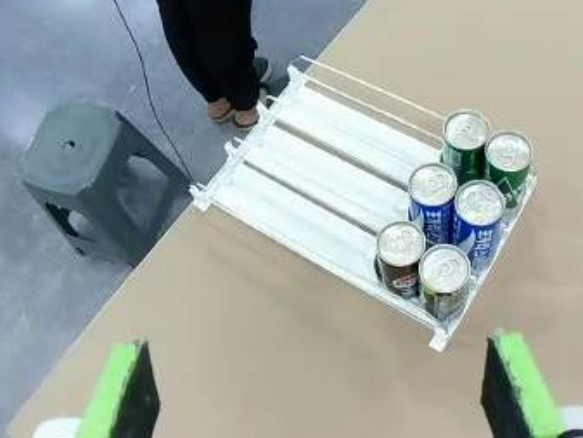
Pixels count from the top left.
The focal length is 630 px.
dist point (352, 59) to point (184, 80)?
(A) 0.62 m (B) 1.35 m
B
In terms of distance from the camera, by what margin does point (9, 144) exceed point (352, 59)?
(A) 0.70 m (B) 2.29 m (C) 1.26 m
C
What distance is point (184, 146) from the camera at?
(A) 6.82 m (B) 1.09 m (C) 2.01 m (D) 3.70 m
C
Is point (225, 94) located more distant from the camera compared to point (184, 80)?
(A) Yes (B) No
B
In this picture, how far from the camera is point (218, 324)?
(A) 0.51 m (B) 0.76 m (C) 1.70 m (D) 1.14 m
B
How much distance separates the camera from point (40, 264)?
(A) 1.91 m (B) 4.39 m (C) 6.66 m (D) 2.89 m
A
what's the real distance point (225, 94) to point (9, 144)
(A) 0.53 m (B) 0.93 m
B
